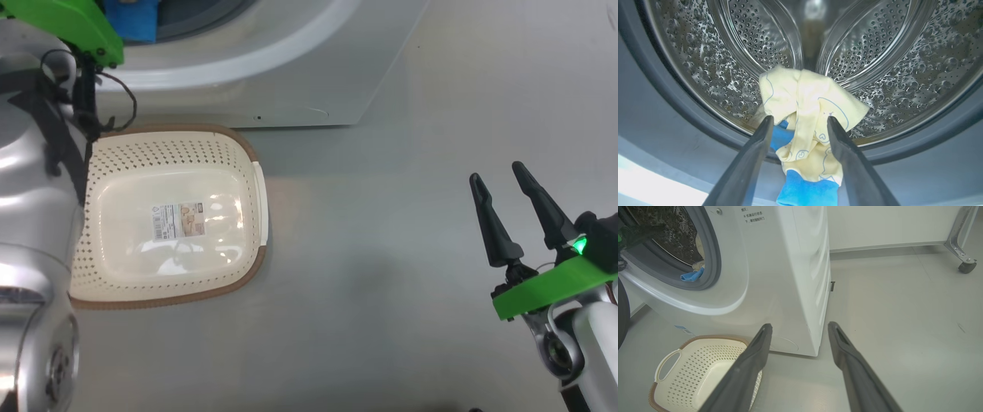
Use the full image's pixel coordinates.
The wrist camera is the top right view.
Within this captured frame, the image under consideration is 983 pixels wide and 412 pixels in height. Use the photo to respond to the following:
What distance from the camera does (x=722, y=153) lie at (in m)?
0.186

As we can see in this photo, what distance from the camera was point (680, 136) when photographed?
16.0 centimetres

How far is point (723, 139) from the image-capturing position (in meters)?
0.200

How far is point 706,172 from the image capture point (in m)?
0.157

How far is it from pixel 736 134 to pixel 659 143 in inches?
3.36

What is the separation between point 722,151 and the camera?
7.39 inches

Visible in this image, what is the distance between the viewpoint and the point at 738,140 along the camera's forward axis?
202 mm

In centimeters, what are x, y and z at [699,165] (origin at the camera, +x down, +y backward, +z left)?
(7.6, -15.8, 11.7)

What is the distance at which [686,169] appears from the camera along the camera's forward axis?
0.472 feet

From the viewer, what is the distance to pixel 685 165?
5.74 inches

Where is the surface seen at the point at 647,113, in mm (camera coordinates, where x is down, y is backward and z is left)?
(15, -134, 155)

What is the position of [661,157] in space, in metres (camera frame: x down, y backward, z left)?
(0.058, -0.130, 0.137)

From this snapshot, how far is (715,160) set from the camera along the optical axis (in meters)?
0.174
